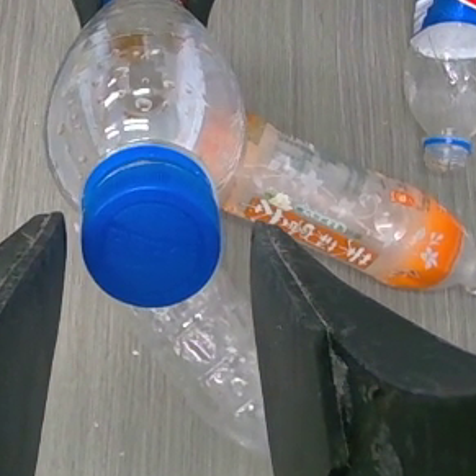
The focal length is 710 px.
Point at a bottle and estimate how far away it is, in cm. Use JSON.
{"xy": [455, 59], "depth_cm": 46.0}
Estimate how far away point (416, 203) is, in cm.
42.3
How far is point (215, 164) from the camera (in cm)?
18.4
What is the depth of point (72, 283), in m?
0.462
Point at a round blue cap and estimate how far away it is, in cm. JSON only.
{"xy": [151, 211], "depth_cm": 14.3}
